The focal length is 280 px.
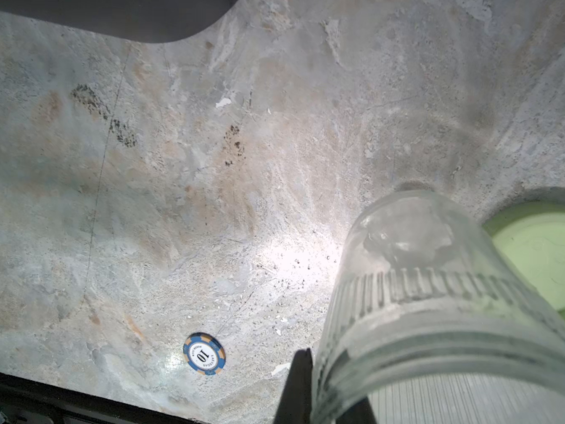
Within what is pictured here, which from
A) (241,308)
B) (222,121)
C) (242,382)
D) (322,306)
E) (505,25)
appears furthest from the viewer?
(242,382)

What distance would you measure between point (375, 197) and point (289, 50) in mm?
100

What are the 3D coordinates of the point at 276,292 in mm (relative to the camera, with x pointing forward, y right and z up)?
(225, -3, -58)

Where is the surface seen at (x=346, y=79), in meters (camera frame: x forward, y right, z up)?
(0.165, 0.039, 0.074)

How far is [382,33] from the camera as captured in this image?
152 mm

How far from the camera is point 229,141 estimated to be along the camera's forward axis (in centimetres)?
19.9

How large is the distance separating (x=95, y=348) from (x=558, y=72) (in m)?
0.419

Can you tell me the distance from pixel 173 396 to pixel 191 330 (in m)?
0.082

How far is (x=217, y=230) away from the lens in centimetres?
22.4

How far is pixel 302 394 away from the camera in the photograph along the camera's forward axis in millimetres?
75

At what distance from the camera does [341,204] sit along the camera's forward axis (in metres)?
0.188

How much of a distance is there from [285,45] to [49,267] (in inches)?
11.04

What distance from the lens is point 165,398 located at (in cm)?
30.3

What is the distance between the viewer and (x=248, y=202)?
0.209m

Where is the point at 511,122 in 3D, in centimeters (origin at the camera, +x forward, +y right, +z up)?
(14.3, 13.0, 4.8)

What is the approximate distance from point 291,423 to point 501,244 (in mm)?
165

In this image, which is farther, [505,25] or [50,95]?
[50,95]

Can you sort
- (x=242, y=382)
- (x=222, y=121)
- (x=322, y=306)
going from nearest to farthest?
1. (x=222, y=121)
2. (x=322, y=306)
3. (x=242, y=382)

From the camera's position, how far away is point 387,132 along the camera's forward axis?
166 millimetres

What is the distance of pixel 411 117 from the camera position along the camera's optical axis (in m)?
0.159

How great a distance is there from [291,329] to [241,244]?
3.01 inches

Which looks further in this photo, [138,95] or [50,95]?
[50,95]

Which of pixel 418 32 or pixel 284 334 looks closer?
pixel 418 32
